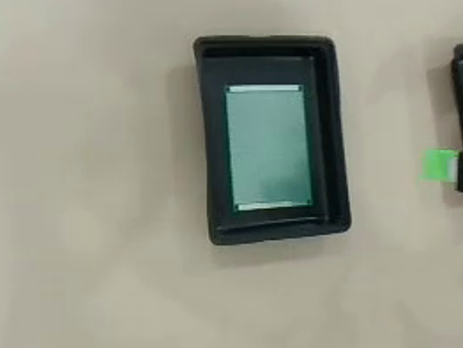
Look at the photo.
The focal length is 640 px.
(1) Is the small tablet at x=269, y=87 more than 53 mm wide, edge to edge?
Solution: Yes.
(2) From the image, estimate how long the small tablet at x=269, y=87 really is.
Solution: About 188 mm.
